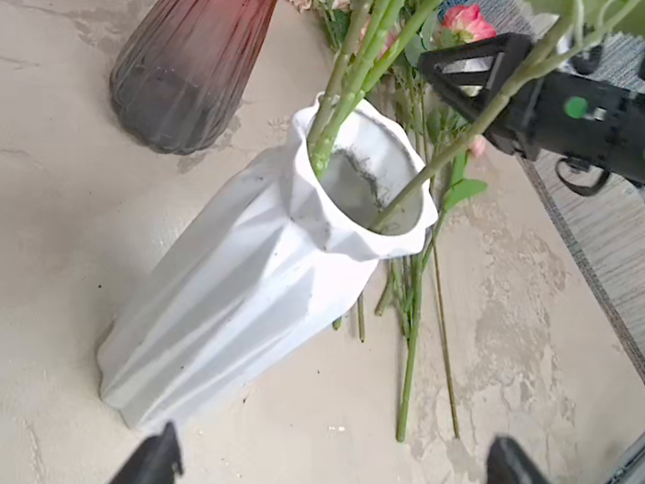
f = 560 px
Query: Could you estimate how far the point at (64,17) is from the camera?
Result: 0.471 metres or so.
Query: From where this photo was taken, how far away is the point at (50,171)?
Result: About 0.409 metres from the camera.
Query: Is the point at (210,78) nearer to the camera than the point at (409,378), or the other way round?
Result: the point at (210,78)
